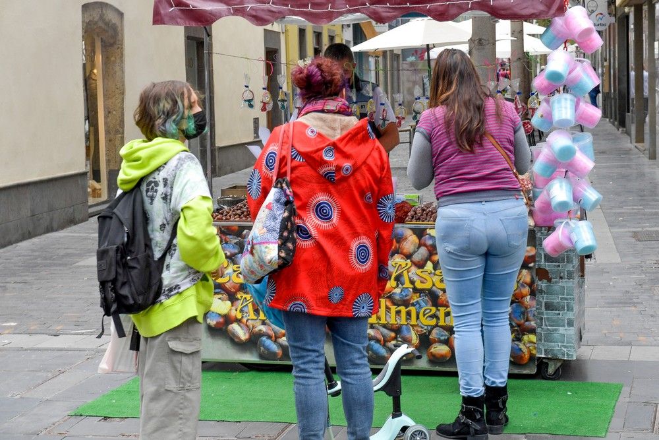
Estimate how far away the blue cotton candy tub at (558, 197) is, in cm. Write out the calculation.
Endpoints: (559, 177), (559, 212)
Actual size ≈ 17.2 cm
Size in pixels = 212 − 177 = 35 px
Focal length ≈ 1830 px
Distance from the camera = focal length × actual size ÷ size in pixels = 1830 × 17.2 ÷ 35 = 899.3 cm
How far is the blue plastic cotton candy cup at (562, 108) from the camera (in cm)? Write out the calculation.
Endpoints: (562, 92), (562, 128)
Actual size ≈ 17.7 cm
Size in pixels = 128 − 92 = 36 px
Distance from the camera = focal length × actual size ÷ size in pixels = 1830 × 17.7 ÷ 36 = 899.8 cm
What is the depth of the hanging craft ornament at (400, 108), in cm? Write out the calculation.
Endpoints: (396, 94), (403, 126)
Actual size ≈ 32.6 cm
Size in pixels = √((403 − 396)² + (126 − 94)²) = 33 px
Distance from the camera = focal length × actual size ÷ size in pixels = 1830 × 32.6 ÷ 33 = 1807.8 cm
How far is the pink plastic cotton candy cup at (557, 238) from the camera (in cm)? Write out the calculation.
Endpoints: (543, 248), (571, 232)
Actual size ≈ 16.2 cm
Size in pixels = √((571 − 543)² + (248 − 232)²) = 32 px
Distance from the camera = focal length × actual size ÷ size in pixels = 1830 × 16.2 ÷ 32 = 926.4 cm
